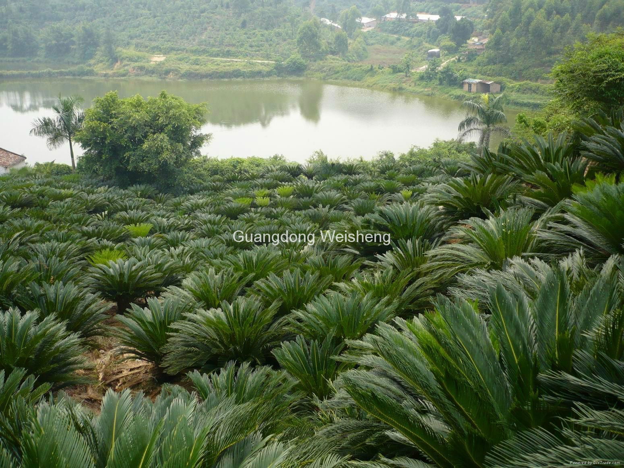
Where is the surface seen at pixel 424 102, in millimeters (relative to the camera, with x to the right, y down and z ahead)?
(12395, -14487, 46812)

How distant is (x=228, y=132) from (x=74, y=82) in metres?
34.4

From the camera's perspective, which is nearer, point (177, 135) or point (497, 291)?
point (497, 291)

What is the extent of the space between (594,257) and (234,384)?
3.01m

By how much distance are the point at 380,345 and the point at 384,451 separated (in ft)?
1.64

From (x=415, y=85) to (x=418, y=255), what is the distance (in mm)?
53200

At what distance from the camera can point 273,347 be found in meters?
3.71

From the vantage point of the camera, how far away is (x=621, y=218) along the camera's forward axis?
10.5 ft

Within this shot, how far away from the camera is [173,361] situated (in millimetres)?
3449

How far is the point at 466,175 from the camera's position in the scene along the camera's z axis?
11.5 meters

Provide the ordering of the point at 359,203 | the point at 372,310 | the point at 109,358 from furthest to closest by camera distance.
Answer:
the point at 359,203 → the point at 109,358 → the point at 372,310

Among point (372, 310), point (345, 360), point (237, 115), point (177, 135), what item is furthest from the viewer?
point (237, 115)

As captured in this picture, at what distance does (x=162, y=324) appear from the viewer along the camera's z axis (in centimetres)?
383

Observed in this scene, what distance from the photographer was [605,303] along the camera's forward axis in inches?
81.4

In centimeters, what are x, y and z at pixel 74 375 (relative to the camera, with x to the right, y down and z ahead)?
(-191, 113, 339)

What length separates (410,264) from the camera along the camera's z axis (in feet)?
15.3

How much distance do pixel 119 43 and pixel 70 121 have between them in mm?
57394

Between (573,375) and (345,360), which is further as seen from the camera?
(345,360)

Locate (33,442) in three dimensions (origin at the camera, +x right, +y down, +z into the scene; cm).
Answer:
(-98, 74, 150)

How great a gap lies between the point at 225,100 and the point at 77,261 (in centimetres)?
4578

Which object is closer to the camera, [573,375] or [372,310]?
[573,375]

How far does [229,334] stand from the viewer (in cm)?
349

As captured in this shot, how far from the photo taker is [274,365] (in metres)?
3.65
